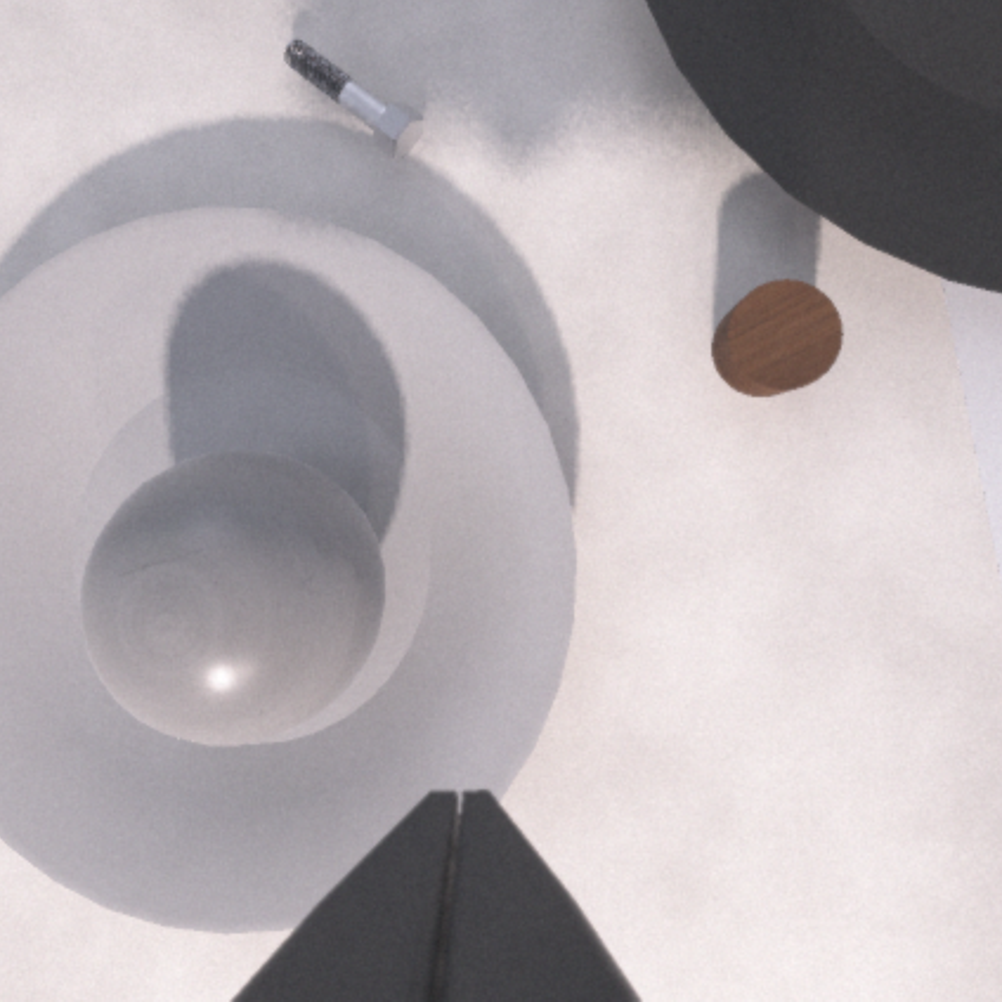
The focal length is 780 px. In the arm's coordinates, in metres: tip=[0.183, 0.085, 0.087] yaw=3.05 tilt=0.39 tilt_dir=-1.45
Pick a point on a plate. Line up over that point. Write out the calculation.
Plate: pixel (154, 393)
Spot straight below the gripper: (512, 662)
Gap right in the image ≈ -0.101 m
Gap up in the image ≈ 0.071 m
Image right, in the arm's axes = (cos(yaw), sin(yaw)) = (cos(3.05), sin(3.05)) = (-0.996, 0.091)
Image up, in the arm's axes = (-sin(yaw), cos(yaw)) = (-0.091, -0.996)
Move = gap right × image right + gap up × image up = -0.101 × (-0.996, 0.091) + 0.071 × (-0.091, -0.996) = (0.094, -0.080) m
Goal = tip + move = (0.183, 0.085) + (0.094, -0.080) = (0.277, 0.005) m
Length of the move = √(0.094² + (-0.080)²) = 0.123 m
Lined up before moving (within 0.02 m)? 0.123 ≥ 0.02, so no
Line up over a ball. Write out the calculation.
Ball: pixel (232, 596)
Spot straight below the gripper: (512, 662)
Gap right in the image ≈ -0.049 m
Gap up in the image ≈ 0.026 m
Image right, in the arm's axes = (cos(yaw), sin(yaw)) = (cos(3.05), sin(3.05)) = (-0.996, 0.091)
Image up, in the arm's axes = (-sin(yaw), cos(yaw)) = (-0.091, -0.996)
Move = gap right × image right + gap up × image up = -0.049 × (-0.996, 0.091) + 0.026 × (-0.091, -0.996) = (0.046, -0.030) m
Goal = tip + move = (0.183, 0.085) + (0.046, -0.030) = (0.229, 0.055) m
Length of the move = √(0.046² + (-0.030)²) = 0.055 m
Lined up before moving (within 0.02 m)? 0.055 ≥ 0.02, so no
